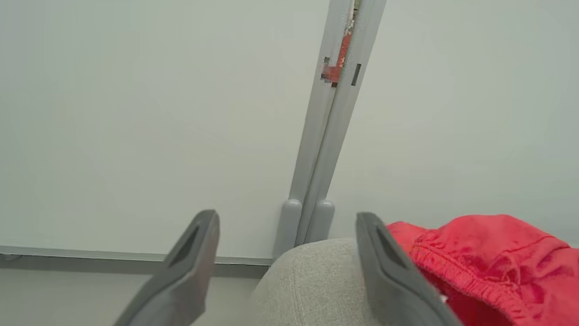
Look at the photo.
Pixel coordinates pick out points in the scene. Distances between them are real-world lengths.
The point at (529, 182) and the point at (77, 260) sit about 39.4 inches from each other.
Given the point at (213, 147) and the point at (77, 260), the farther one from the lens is the point at (77, 260).
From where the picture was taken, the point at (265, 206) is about 26.5 inches away.
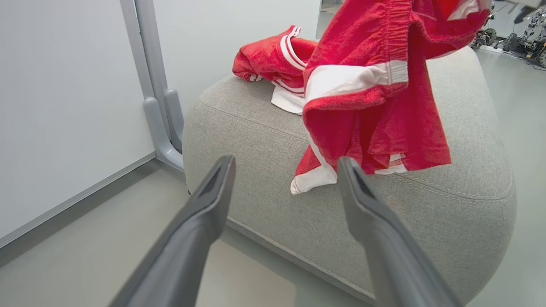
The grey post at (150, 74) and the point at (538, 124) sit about 74.6 inches from each other.
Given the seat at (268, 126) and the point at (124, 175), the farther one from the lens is the point at (124, 175).
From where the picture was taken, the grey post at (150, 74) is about 26.2 inches away.
